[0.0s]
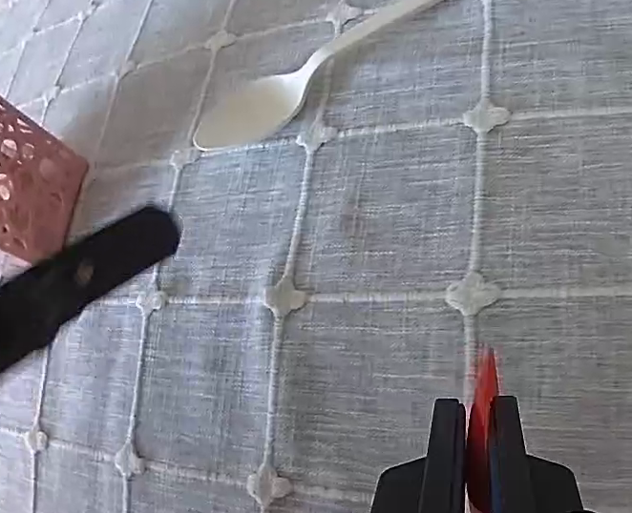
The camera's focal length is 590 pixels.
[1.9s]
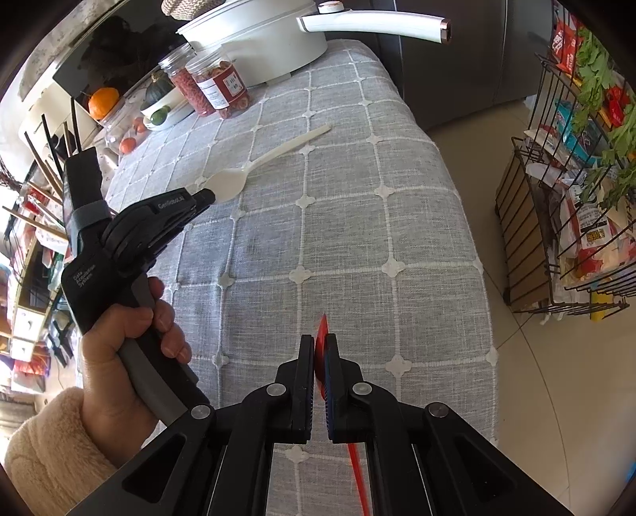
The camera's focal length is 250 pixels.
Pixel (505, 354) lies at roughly 38.1 cm from the camera.
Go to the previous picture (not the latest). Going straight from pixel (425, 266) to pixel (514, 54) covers 9.4 cm.
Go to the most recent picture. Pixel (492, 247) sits 43.5 cm from the camera.
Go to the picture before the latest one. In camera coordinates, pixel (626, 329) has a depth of 16.1 cm.
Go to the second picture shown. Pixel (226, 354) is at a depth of 18.8 cm.
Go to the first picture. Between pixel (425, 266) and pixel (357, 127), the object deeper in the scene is pixel (357, 127).
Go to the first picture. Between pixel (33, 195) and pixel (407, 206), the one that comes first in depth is pixel (407, 206).
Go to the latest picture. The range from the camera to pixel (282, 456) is 14.7 cm.
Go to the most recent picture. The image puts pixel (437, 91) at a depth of 40.2 cm.
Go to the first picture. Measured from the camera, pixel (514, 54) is 21.5 cm away.
